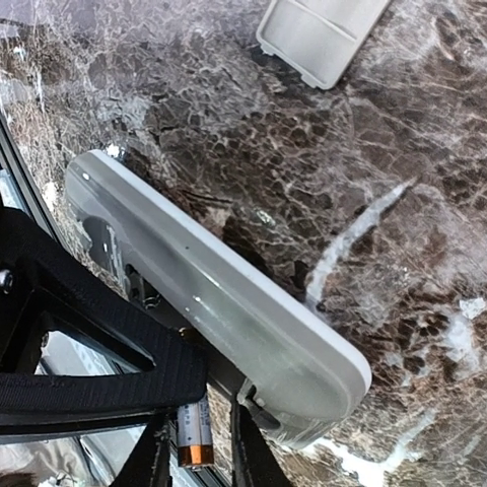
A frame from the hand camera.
- Suppose a half-photo thumbnail must include the part of the grey battery cover located at x=321, y=36. Which half, right or left, should it show?
- right
- Which half of the photo would a careless crop have to discard to lose the part of the grey battery cover located at x=321, y=36, left or right?
- right
